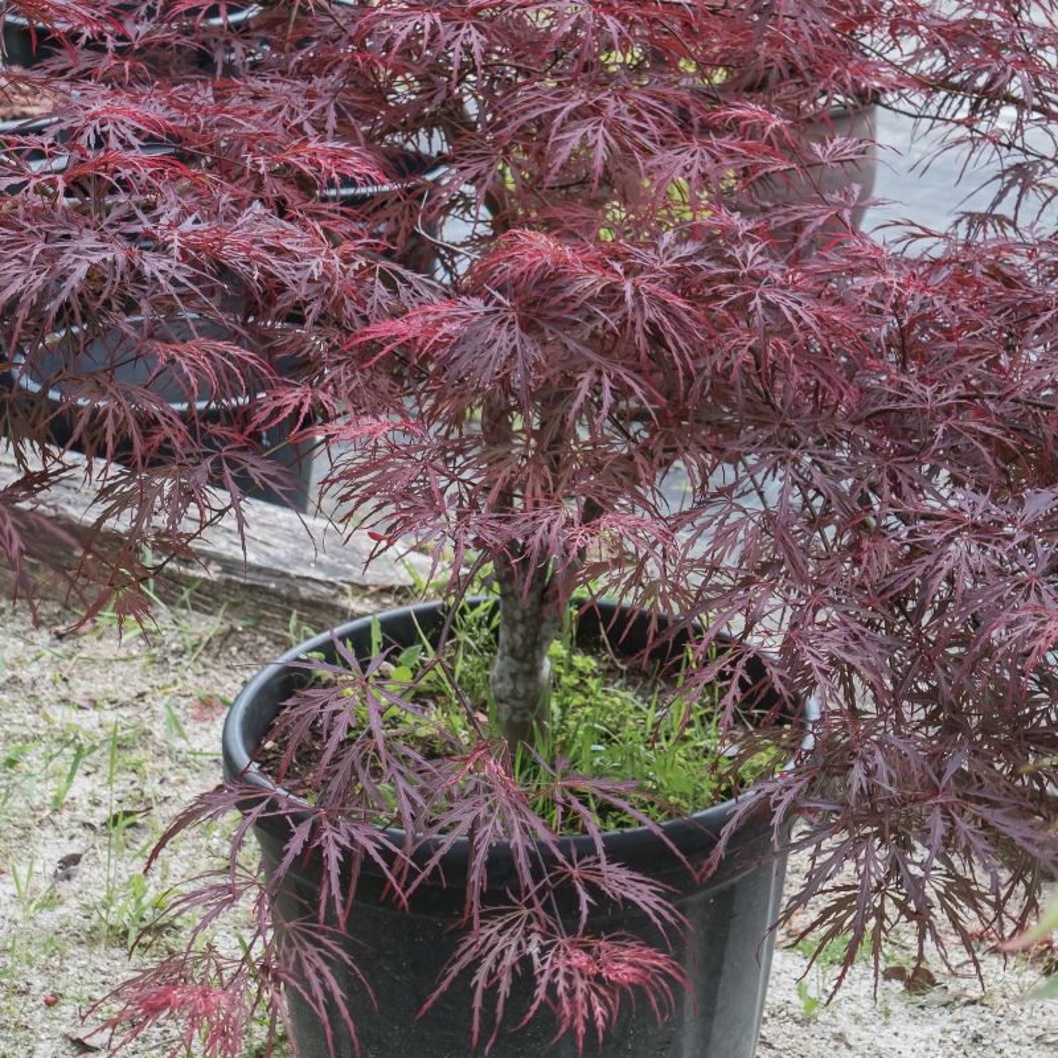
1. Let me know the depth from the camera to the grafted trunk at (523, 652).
~1648 millimetres.
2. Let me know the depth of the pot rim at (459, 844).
~1446 millimetres.
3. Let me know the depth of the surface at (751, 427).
~1383 millimetres.
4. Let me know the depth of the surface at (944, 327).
~1457 millimetres.
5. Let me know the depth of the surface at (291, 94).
~1502 millimetres.
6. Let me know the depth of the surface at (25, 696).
~2278 millimetres.
